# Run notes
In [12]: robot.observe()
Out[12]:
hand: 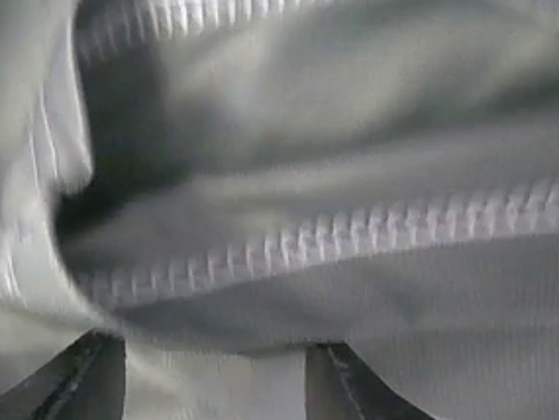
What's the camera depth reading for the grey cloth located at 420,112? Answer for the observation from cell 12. 12.2 centimeters
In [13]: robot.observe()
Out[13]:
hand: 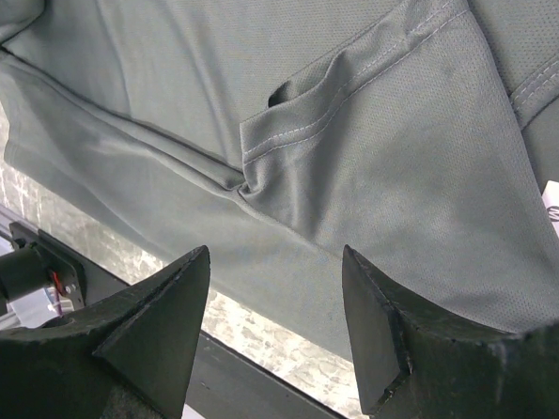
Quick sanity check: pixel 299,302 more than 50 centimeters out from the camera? No
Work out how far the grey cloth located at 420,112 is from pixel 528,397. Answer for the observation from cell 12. 5.7 centimeters
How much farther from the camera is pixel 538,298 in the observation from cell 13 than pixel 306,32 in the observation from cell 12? 4.1 centimeters
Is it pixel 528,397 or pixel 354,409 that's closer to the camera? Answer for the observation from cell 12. Pixel 354,409
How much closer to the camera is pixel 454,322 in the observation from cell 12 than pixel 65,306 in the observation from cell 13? 40.2 centimeters
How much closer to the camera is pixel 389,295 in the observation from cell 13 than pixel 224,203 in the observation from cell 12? 4.7 centimeters
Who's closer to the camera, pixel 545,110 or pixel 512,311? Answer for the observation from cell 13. Pixel 545,110
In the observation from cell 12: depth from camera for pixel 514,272 12.5 centimeters
